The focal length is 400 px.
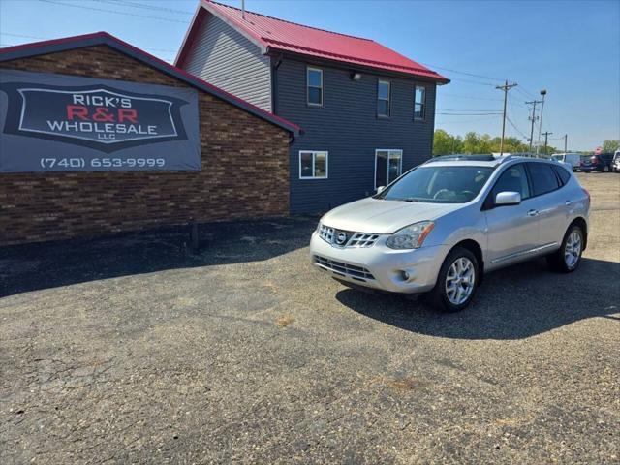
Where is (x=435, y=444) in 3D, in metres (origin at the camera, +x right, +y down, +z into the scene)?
(0.78, 1.31, 2.48)

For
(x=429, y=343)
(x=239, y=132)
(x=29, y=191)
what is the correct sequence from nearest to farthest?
(x=429, y=343) → (x=29, y=191) → (x=239, y=132)

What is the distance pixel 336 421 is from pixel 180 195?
843 cm

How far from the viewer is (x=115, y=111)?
8.97m

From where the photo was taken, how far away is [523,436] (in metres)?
2.55

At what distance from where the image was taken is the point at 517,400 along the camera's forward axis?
2.93 meters

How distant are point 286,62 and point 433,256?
11.6 metres

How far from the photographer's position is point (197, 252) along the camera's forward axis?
24.8ft

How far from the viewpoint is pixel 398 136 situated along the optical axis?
1783cm

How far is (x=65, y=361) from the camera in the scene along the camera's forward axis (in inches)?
138

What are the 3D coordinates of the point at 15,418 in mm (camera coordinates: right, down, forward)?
(-2005, 1267, 2730)

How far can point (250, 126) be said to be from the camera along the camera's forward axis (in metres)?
11.3

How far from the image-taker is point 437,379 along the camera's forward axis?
3213 millimetres

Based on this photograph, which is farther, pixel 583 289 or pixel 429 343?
pixel 583 289

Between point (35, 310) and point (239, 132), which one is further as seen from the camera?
point (239, 132)

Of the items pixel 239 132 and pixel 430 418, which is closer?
pixel 430 418

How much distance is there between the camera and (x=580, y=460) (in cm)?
234

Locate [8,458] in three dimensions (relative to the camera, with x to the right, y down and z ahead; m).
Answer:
(-1.78, 1.33, 2.37)

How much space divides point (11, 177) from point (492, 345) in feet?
29.2

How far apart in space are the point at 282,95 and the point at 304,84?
106cm

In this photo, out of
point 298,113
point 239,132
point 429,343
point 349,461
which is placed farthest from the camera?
point 298,113

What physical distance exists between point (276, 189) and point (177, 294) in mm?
7199

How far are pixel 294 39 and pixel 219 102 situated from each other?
6006 mm
